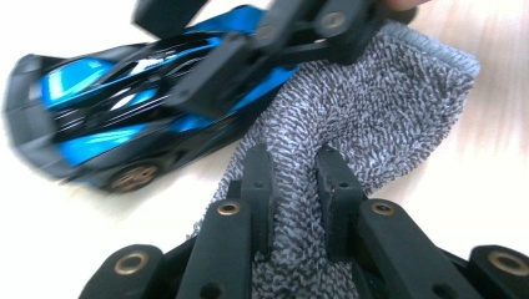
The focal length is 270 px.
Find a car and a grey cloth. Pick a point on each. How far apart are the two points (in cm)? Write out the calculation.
Car: at (96, 132), depth ≈ 11.1 cm
Grey cloth: at (377, 107), depth ≈ 9.3 cm
Difference across the image ≈ 10.8 cm
Depth difference = 11.1 − 9.3 = 1.8 cm
Total distance = √(difference across the image² + depth difference²) = √(10.8² + 1.8²) = 10.9 cm
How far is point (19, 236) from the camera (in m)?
0.115
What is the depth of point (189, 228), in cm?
12.2
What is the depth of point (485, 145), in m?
0.159
